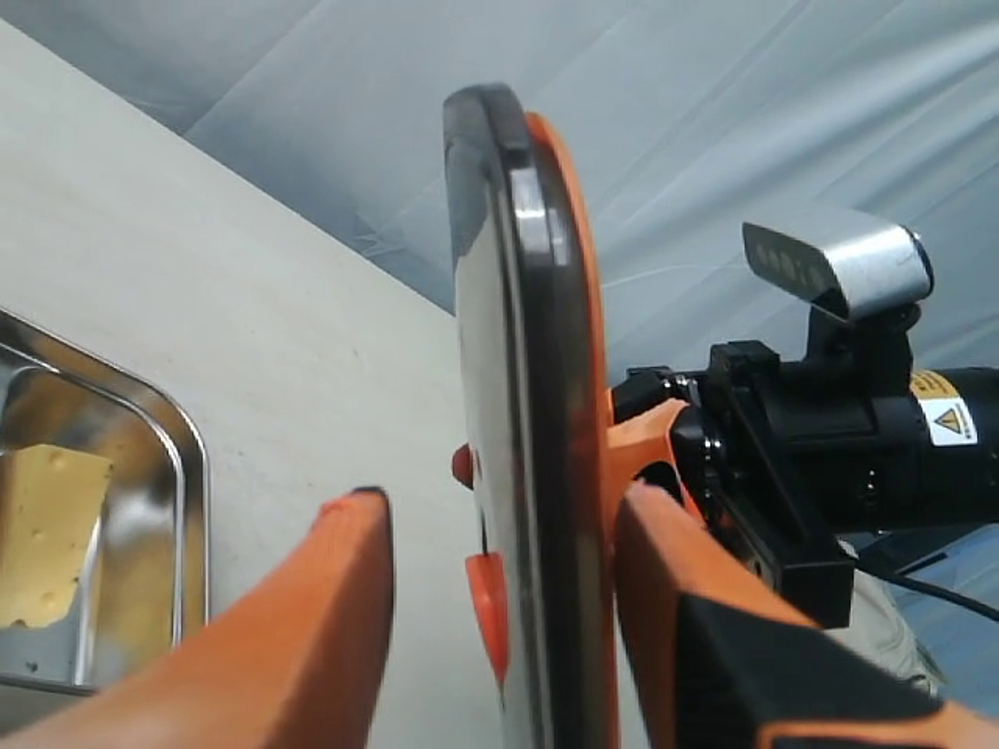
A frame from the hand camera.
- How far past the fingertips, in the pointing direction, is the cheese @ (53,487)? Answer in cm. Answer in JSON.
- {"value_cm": 17.9}
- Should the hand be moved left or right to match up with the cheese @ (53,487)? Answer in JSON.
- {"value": "left"}
